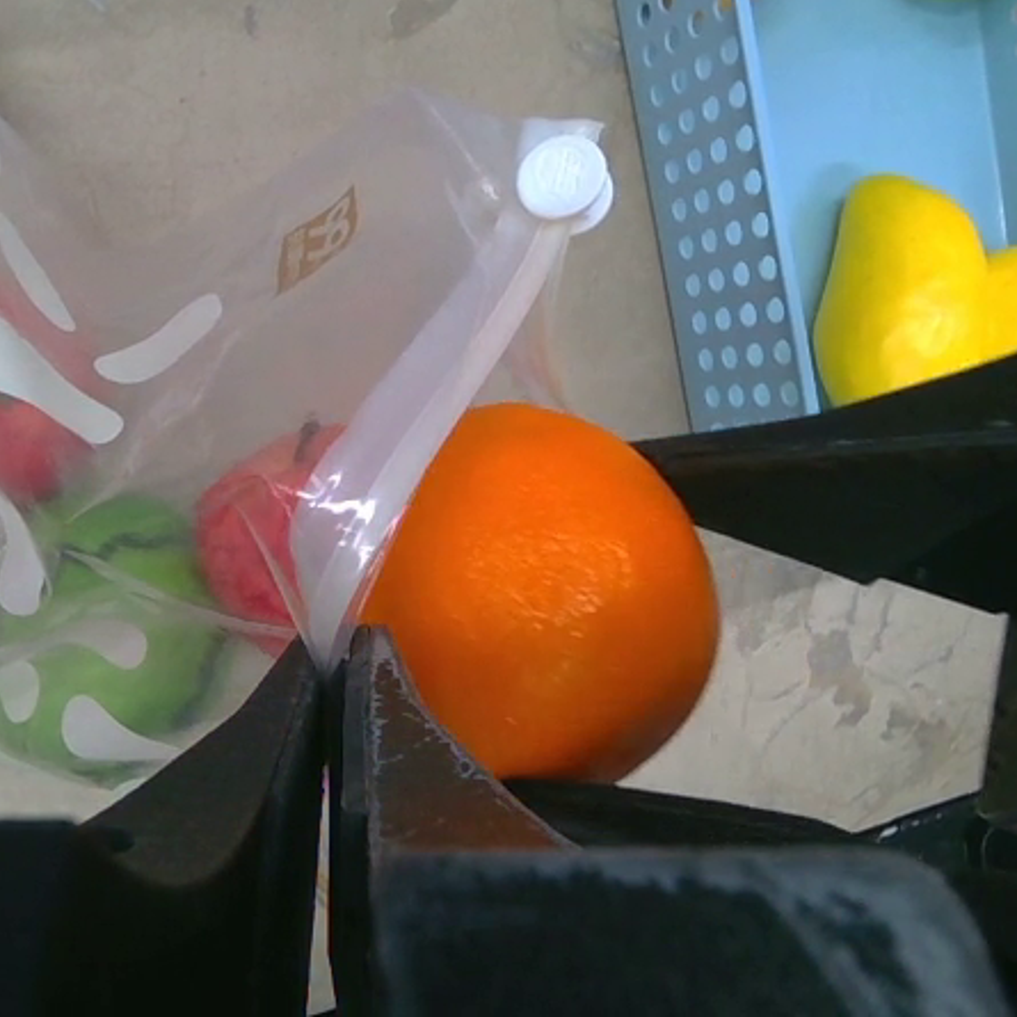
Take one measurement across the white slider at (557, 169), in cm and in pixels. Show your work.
Real span ≈ 1.3 cm
Endpoints: (544, 142), (580, 213)
Span in the image = √((580 − 544)² + (213 − 142)²) = 80 px
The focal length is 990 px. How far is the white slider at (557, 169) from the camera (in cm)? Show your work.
Distance = focal length × real span / span in the image = 990 × 1.3 / 80 = 16.1 cm
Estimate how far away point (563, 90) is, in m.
0.39
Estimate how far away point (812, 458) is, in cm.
15.5
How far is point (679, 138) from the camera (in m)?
0.37
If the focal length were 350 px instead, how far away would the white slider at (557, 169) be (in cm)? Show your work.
Distance = focal length × real span / span in the image = 350 × 1.3 / 80 = 5.7 cm
